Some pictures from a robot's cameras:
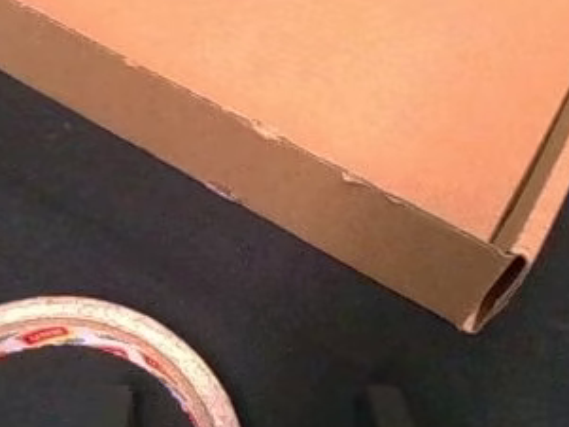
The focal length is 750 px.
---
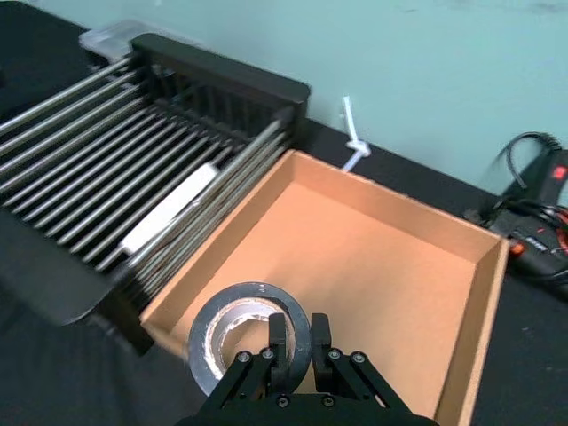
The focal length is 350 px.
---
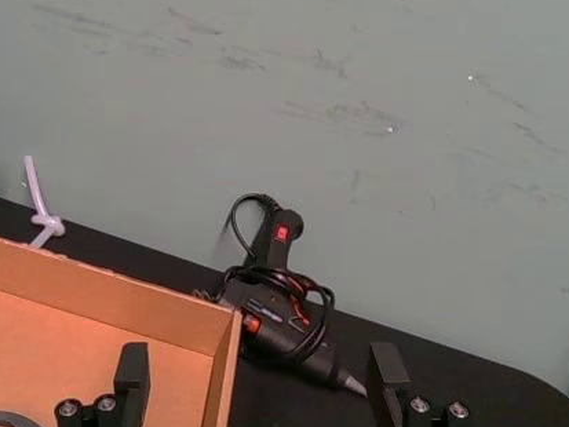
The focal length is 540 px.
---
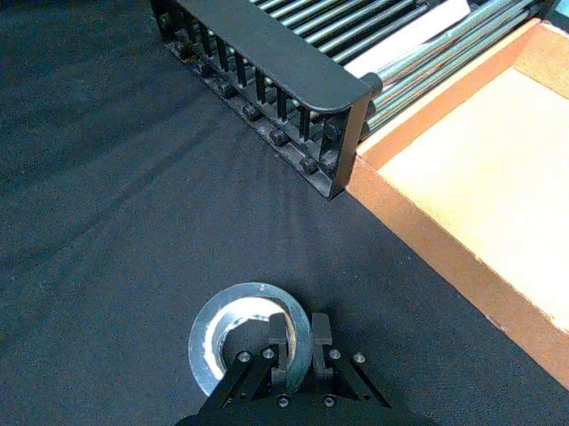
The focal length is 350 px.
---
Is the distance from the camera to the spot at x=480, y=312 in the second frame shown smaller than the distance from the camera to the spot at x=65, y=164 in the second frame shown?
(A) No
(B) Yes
B
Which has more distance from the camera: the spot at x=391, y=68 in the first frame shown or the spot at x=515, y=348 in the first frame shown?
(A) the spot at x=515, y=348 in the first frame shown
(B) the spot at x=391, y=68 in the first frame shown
B
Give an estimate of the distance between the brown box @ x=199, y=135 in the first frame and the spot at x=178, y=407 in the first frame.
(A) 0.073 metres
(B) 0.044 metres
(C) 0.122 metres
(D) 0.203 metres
A
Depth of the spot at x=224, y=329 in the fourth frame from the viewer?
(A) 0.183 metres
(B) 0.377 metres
A
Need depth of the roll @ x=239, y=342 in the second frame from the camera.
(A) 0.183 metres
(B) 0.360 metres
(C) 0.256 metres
C
